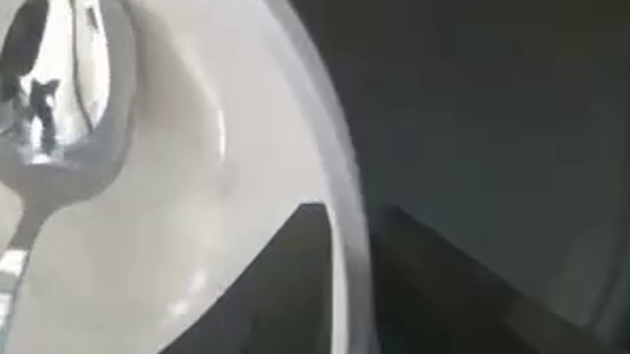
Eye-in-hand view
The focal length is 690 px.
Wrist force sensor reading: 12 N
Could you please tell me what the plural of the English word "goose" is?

The plural is "geese".

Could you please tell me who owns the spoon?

I'm afraid the photo can't show who owns the spoon.

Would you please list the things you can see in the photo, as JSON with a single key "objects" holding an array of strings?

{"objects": ["shiny metal spoon", "white dish with a curved rim", "dark gripper fingers", "dark surface"]}

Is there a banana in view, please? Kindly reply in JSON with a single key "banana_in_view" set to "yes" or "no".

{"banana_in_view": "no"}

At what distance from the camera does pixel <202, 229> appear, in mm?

Roughly 164 mm.

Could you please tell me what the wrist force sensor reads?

It reads 12 N.

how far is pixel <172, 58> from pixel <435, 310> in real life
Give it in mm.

Approximately 99 mm.

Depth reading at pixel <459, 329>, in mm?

About 72 mm.

